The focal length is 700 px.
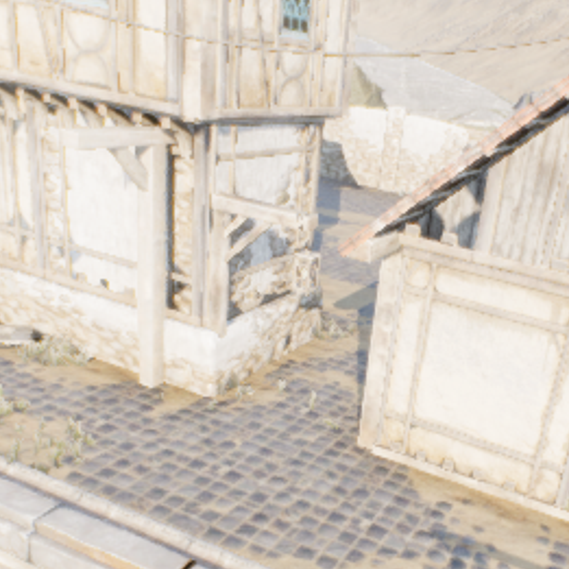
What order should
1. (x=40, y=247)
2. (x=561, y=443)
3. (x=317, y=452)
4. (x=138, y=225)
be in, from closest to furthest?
(x=561, y=443) → (x=317, y=452) → (x=138, y=225) → (x=40, y=247)

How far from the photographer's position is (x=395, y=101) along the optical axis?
31726 millimetres

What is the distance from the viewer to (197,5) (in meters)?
8.97

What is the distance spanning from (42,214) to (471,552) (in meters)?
8.31

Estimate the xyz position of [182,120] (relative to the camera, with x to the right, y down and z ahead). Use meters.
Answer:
(-1.23, -2.07, 9.83)

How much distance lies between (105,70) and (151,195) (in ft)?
5.22

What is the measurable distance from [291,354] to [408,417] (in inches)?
151

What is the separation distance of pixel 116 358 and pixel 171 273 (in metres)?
1.82

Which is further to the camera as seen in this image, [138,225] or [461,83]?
[461,83]

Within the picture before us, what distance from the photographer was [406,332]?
8814 millimetres

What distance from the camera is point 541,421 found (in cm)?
806

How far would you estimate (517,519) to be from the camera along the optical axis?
8.09m

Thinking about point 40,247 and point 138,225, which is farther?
point 40,247

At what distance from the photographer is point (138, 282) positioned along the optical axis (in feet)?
34.6

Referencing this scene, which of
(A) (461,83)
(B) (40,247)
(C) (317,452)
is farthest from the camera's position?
(A) (461,83)

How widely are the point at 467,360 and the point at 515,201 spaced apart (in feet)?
6.79

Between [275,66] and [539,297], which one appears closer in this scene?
[539,297]

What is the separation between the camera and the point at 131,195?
10883 millimetres

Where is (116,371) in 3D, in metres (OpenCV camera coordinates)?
(-2.51, 1.42, 11.42)

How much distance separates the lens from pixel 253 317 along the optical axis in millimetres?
11412

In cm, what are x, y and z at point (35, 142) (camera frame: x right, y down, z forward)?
(-355, -201, 1159)

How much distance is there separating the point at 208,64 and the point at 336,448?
519 centimetres

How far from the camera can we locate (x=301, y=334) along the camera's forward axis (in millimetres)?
12831
